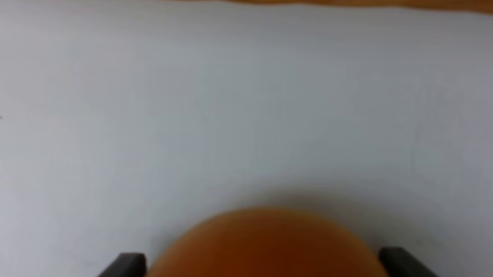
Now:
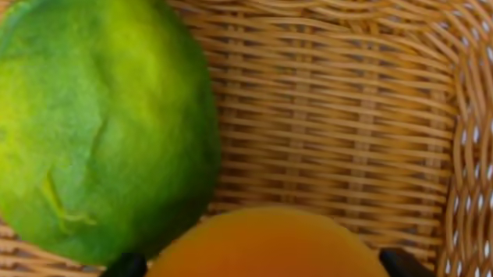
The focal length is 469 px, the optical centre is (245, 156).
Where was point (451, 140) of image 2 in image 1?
out of view
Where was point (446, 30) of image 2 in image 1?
out of view
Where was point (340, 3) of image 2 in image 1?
out of view
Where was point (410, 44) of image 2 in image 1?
out of view
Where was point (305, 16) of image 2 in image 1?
out of view
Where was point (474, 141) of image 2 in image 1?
out of view
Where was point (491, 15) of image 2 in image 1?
out of view
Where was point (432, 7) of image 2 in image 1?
out of view
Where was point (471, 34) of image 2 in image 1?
out of view
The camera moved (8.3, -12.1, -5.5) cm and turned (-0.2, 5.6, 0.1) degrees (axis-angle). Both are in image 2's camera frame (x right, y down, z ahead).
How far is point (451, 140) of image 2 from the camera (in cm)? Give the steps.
Same point in image 1: out of view, so can't triangulate
Depth by eye: about 18.3 cm
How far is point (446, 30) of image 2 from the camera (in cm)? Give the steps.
Same point in image 1: out of view, so can't triangulate
Depth by eye: about 17.9 cm
